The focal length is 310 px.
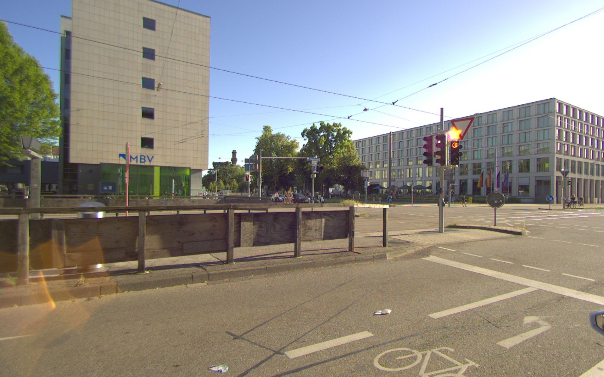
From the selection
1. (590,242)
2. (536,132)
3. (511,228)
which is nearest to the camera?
(590,242)

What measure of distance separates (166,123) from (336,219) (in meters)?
35.2

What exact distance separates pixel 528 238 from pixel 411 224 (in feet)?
15.6

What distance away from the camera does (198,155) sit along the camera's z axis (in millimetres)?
38556

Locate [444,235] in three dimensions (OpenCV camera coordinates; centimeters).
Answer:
(450, 138, 994)

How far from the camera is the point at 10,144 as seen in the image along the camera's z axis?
2318 centimetres

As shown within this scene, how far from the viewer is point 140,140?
1641 inches

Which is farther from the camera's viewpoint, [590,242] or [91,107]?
[91,107]

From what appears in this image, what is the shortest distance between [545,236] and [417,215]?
28.0 ft

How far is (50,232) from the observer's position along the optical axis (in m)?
4.39

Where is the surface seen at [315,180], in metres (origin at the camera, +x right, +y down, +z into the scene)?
(2.57, -2.26, 70.71)

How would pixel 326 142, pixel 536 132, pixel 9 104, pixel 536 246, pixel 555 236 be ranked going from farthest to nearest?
pixel 536 132 → pixel 326 142 → pixel 9 104 → pixel 555 236 → pixel 536 246

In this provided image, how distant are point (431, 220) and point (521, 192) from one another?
74.3 m

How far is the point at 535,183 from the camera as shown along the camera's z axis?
7228 cm

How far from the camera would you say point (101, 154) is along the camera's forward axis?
33415 mm

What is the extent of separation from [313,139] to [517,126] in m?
51.6

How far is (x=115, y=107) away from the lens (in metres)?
34.1

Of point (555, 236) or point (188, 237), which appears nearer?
point (188, 237)

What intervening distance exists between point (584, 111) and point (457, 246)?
3943 inches

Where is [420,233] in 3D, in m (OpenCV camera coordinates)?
(3.81, 1.36, 10.17)

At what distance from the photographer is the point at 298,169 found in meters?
72.6

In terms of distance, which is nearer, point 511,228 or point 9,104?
point 511,228

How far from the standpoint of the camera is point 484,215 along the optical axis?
19623mm
